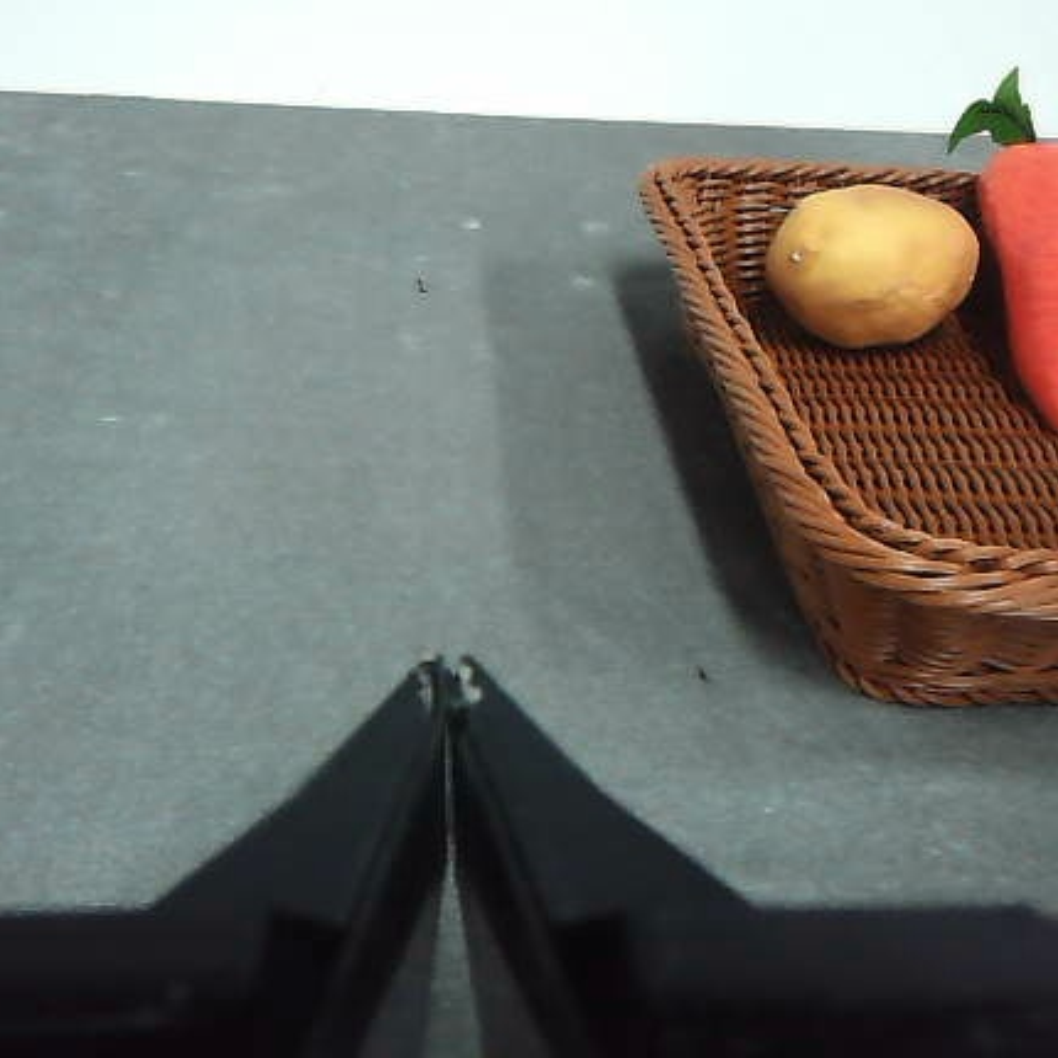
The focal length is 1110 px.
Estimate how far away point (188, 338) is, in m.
0.443
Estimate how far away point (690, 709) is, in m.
0.289
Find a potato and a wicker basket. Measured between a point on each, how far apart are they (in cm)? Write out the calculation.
Potato: at (869, 264), depth ≈ 41.1 cm
Wicker basket: at (975, 554), depth ≈ 24.5 cm
Offset across the image ≈ 10.2 cm
Depth offset = 41.1 − 24.5 = 16.6 cm
Distance = √(offset across the image² + depth offset²) = √(10.2² + 16.6²) = 19.5 cm
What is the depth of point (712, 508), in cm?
36.6
